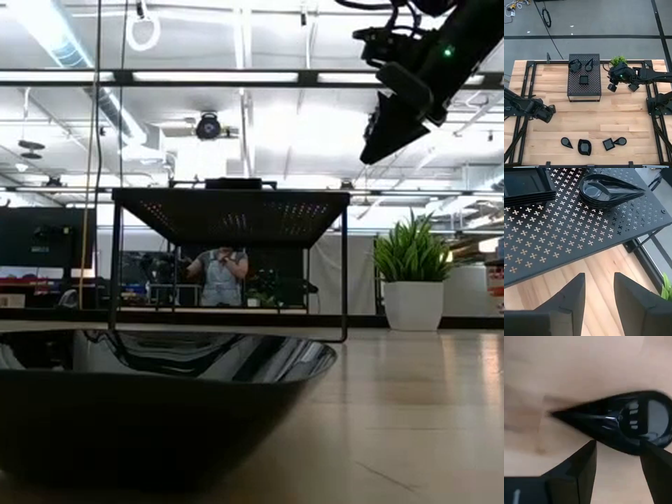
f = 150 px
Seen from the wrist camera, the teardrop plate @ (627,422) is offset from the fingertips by 6 mm right.
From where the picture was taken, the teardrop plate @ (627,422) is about 114 mm away.
